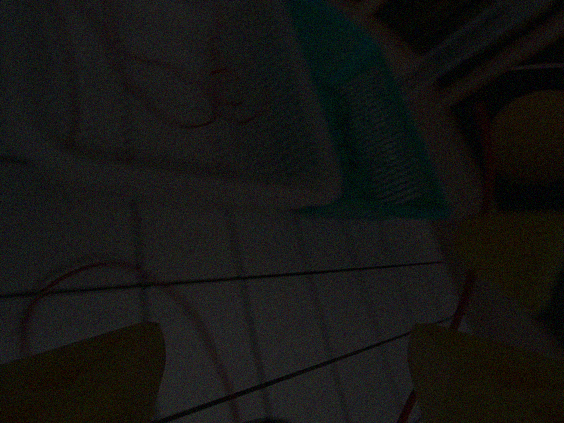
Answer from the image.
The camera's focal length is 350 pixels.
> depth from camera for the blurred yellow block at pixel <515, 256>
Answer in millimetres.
It's 114 millimetres away.
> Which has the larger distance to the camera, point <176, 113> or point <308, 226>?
Point <308, 226>, it's more distant.
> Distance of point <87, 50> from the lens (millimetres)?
Around 327 millimetres.
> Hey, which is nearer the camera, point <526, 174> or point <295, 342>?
Pretty sure it's point <295, 342>.
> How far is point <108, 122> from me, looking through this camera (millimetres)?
Close to 314 millimetres.
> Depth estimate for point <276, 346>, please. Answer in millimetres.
It's about 341 millimetres away.
